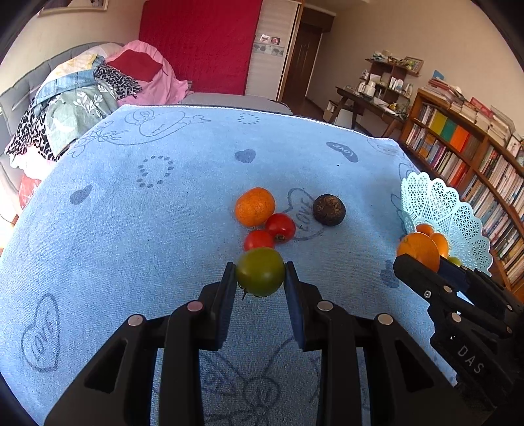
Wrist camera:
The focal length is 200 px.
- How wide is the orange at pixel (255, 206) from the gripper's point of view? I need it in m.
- ~0.039m
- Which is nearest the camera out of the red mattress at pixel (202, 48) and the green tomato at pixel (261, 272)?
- the green tomato
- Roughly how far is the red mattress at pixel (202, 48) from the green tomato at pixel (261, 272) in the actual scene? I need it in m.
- ~3.127m
